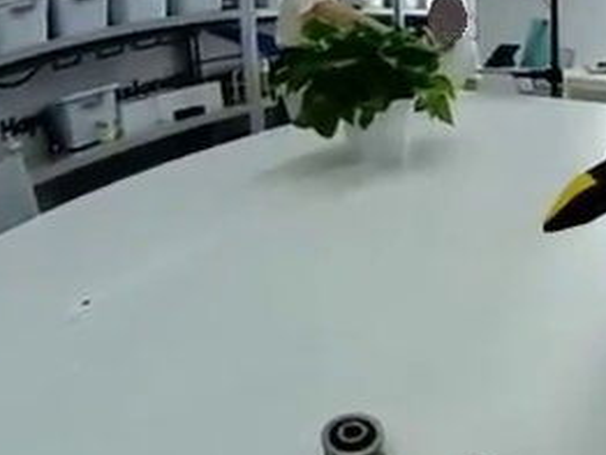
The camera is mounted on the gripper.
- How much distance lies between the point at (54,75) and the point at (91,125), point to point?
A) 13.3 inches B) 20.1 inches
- B
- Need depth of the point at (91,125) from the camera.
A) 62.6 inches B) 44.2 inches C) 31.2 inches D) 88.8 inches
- D
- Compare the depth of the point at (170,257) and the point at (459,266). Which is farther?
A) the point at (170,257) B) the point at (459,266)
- A
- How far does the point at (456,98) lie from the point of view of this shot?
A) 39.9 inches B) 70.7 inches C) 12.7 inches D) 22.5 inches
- B
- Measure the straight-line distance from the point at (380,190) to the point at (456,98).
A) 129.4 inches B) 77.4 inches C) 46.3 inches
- C
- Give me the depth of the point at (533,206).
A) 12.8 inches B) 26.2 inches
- B
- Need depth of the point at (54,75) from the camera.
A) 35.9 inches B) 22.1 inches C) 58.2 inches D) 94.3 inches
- D
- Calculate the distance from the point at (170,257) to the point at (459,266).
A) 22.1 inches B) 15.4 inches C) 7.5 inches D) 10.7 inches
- B
